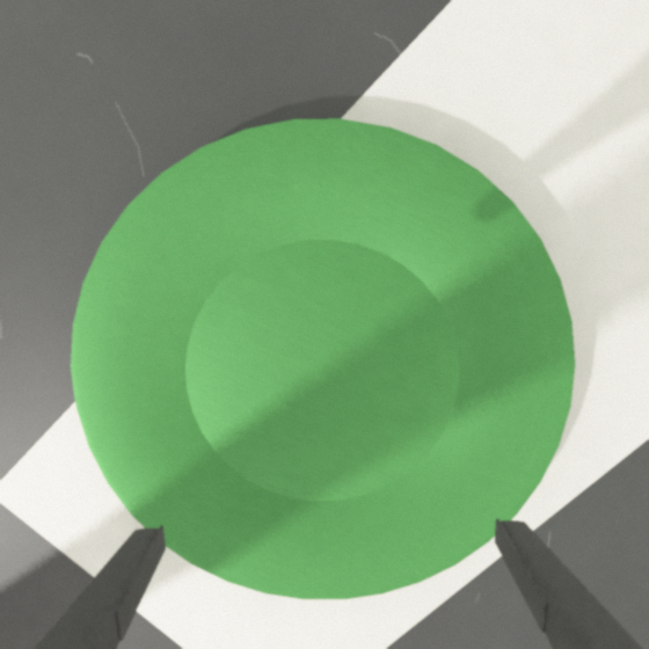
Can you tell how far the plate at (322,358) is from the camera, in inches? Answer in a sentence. Looking through the camera, the plate at (322,358) is about 9.0 in away.
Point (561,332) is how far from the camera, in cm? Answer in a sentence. The camera sees point (561,332) at a depth of 21.2 cm.
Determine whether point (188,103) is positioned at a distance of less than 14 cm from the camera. No
